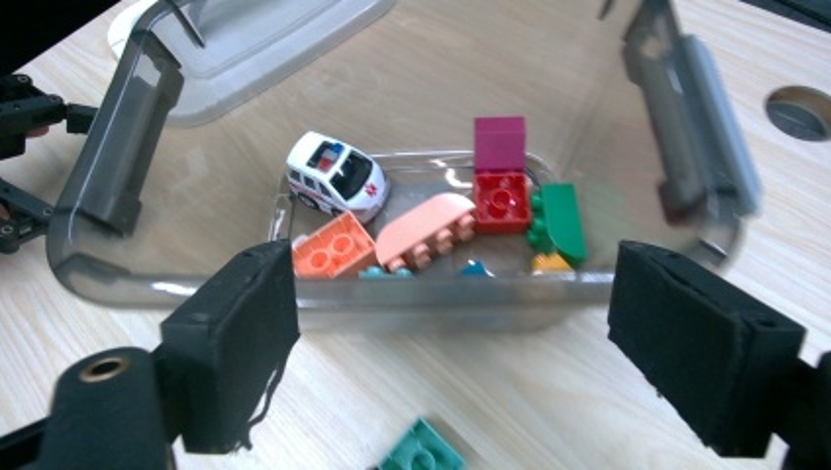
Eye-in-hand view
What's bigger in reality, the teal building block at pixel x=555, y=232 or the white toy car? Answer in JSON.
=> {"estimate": "white toy car"}
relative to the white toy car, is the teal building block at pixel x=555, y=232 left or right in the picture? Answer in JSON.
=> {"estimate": "right"}
